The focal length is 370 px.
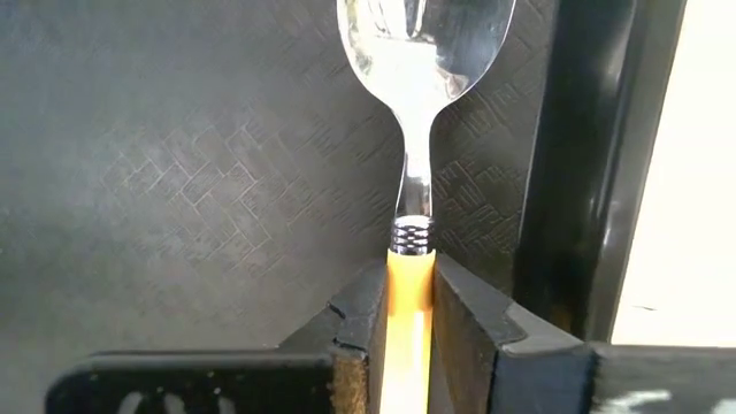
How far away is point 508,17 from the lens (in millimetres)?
89

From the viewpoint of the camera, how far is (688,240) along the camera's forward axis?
0.10m

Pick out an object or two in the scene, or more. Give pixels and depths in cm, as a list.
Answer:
- silver bowl (428, 52): 9.1 cm

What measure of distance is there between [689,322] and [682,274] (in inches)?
0.56

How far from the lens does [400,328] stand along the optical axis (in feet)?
0.32

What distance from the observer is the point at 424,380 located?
0.10m

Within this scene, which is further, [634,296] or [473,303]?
[634,296]

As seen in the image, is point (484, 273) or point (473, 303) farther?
point (484, 273)

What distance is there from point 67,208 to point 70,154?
21 mm

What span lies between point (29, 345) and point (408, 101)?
0.19 m

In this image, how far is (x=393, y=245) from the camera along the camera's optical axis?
98mm

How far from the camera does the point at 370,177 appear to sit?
11.6cm

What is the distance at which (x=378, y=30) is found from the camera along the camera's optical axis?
91mm

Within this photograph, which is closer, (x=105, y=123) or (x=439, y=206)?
(x=439, y=206)

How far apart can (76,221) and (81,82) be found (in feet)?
0.17

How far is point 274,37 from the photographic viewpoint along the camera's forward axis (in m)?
0.12

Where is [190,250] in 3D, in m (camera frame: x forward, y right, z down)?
(0.133, -0.066, 0.015)

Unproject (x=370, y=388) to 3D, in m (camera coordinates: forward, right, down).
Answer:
(0.062, -0.001, 0.030)
